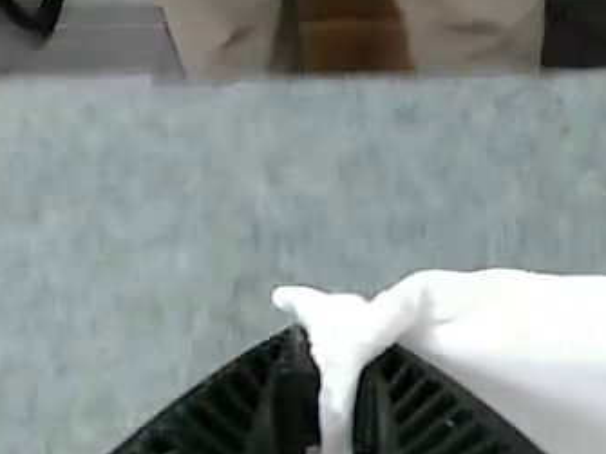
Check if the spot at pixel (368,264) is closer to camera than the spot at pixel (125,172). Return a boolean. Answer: True
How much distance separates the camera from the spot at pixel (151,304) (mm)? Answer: 302
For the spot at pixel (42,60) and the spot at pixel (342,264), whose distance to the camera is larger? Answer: spot at pixel (42,60)
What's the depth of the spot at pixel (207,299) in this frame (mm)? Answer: 298
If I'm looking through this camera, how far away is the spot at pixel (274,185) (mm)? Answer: 322
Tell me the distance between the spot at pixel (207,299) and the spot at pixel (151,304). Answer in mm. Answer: 21
